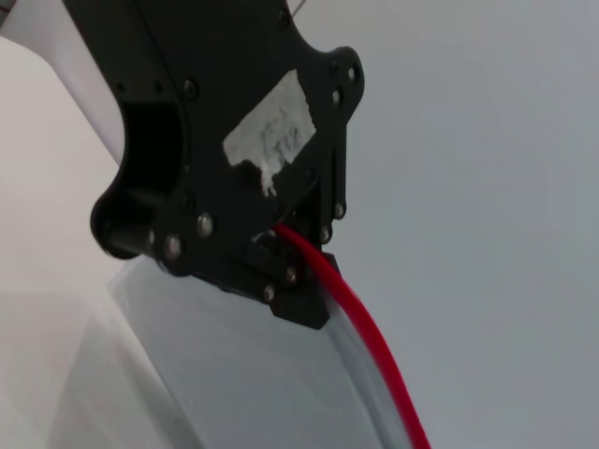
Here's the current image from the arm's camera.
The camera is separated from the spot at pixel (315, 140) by 5 inches.
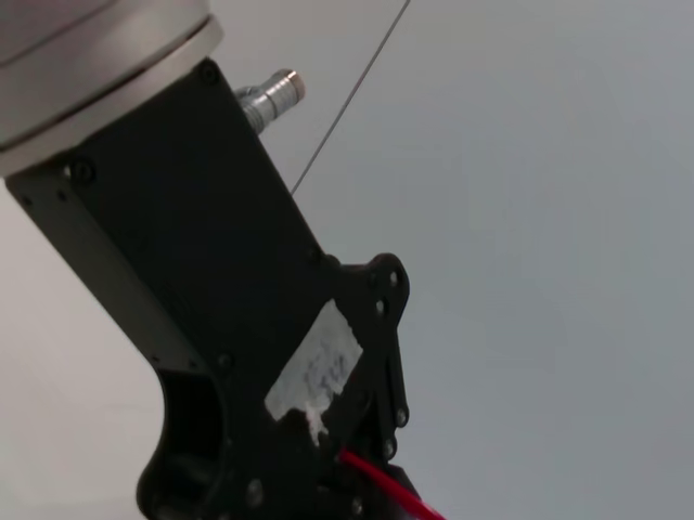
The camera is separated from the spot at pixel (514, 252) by 15 inches.
